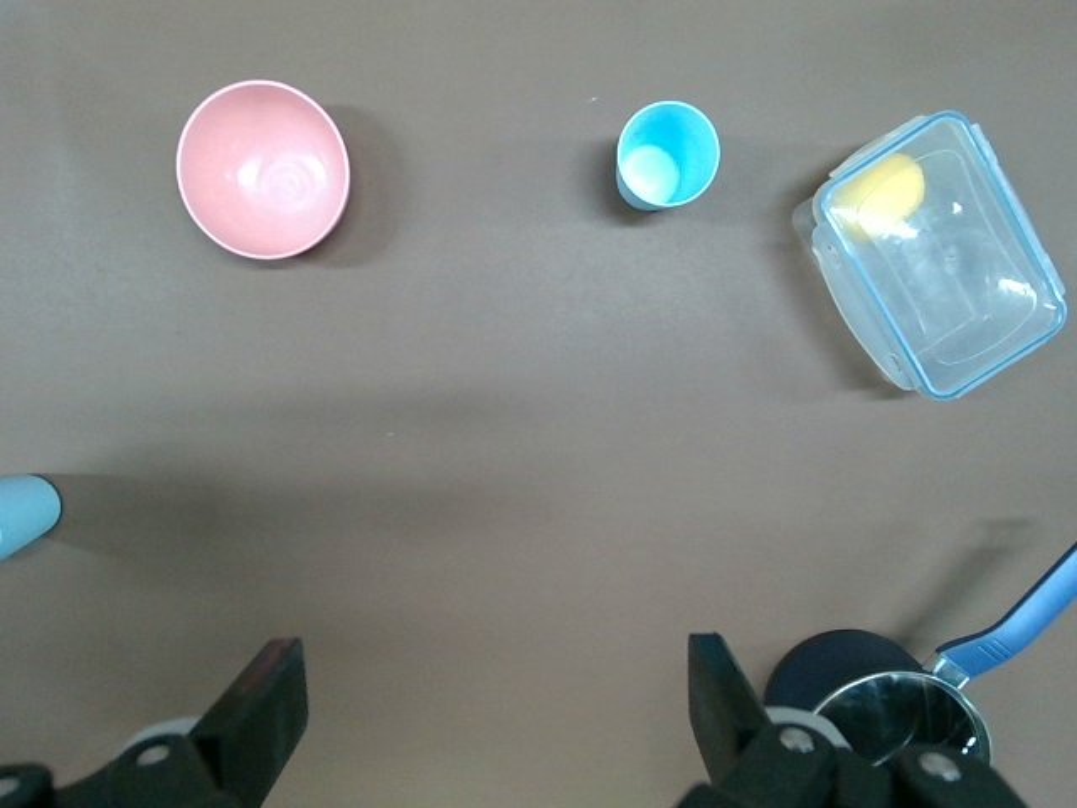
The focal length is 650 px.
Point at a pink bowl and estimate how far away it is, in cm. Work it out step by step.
Position in the image: (263, 175)
Edge pixels: (263, 81), (263, 258)
Apparent span = 258 - 81 = 177 px
Physical span ~ 13.5 cm
Depth = focal length * physical span / apparent span = 650 * 13.5 / 177 = 49.6 cm
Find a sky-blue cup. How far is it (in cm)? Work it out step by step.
Position in the image: (667, 147)
Edge pixels: (668, 101), (668, 207)
Apparent span = 207 - 101 = 106 px
Physical span ~ 8.9 cm
Depth = focal length * physical span / apparent span = 650 * 8.9 / 106 = 54.6 cm
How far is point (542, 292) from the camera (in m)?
0.570
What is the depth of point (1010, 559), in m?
0.611
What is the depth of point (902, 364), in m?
0.522
